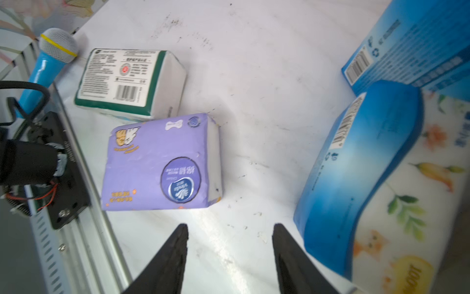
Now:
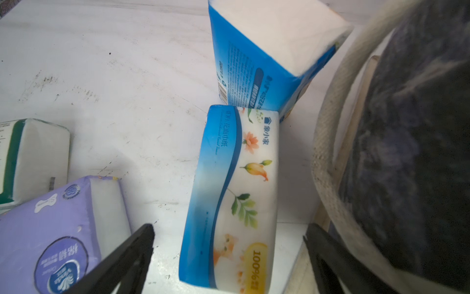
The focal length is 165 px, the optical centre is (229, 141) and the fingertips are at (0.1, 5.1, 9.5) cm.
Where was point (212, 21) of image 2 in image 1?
out of view
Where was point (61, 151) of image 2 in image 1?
[178, 87]
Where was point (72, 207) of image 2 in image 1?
[193, 135]
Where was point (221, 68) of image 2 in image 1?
[392, 30]
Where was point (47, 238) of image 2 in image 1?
[172, 153]
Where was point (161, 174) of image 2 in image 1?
[258, 134]
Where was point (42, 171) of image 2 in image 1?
[167, 99]
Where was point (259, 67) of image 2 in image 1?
out of view
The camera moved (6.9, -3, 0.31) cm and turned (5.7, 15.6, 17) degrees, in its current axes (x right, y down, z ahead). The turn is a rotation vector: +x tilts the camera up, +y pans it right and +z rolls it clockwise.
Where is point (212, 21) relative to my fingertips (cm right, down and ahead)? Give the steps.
In image 1: out of view, so can't triangulate
Depth ≈ 13.1 cm
Right of the camera ≈ -1.4 cm
Down from the camera ≈ -8.8 cm
From the fingertips = (right, down, depth) - fingertips = (-1.4, -8.8, 13.1) - (0.1, 5.1, 9.5) = (-1.5, -13.9, 3.6) cm
Between the fingers? no
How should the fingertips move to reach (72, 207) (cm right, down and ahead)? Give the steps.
In image 1: (193, 135)
Lens distortion: small
Corrected for the turn = (193, 135) rotated by (-5.7, -15.6, -17) degrees = (144, 171)
Shift in x = 144 - 72 = 72 px
Pixels from centre = 144 - 229 = -85 px
Depth = (focal length × move right - pixels from centre × move ahead) / shift = (165 × 6.9 - (-85) × 0.31) / 72 = (1138.5 - (-26.35)) / 72 = 1164.85 / 72 = 16.2 cm
Right of the camera ≈ -15.5 cm
Down from the camera ≈ 6.1 cm
From the fingertips = (right, down, depth) - fingertips = (-15.5, 6.1, 16.2) - (0.1, 5.1, 9.5) = (-15.6, 1.0, 6.7) cm
Between the fingers? no
